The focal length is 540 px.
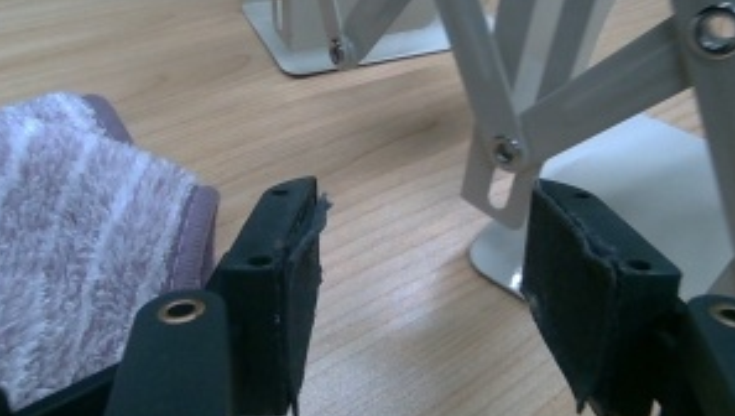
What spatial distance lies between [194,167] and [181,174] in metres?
0.058

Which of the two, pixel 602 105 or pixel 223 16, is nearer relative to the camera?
pixel 602 105

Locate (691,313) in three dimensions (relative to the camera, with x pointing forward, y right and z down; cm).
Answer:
(6.6, 4.0, 1.3)

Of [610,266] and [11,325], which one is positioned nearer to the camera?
[610,266]

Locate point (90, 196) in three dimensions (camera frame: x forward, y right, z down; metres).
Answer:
(0.133, -0.069, -0.003)

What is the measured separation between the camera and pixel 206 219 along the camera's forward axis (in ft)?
0.491

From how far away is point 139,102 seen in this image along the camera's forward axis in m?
0.238

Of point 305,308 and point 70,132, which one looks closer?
point 305,308

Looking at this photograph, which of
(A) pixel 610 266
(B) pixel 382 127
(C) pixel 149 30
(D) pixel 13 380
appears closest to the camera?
(A) pixel 610 266

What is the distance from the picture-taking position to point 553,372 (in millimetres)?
156

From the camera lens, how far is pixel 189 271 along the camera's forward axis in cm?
14.0

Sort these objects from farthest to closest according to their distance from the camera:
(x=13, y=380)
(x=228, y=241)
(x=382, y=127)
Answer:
1. (x=382, y=127)
2. (x=228, y=241)
3. (x=13, y=380)

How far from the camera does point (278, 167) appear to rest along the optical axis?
21.2 cm

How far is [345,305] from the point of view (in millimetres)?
168

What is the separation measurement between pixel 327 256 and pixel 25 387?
3.62 inches

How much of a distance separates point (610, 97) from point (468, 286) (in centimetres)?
8.1

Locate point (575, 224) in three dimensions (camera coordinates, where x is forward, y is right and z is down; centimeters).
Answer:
(8.3, 3.2, 0.2)

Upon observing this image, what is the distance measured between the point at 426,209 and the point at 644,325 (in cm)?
13.1

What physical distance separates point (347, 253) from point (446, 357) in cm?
4.9

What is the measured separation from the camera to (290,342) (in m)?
0.078

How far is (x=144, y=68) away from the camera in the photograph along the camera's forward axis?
258mm

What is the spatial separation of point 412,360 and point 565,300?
79 millimetres

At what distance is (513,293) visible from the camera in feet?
0.573
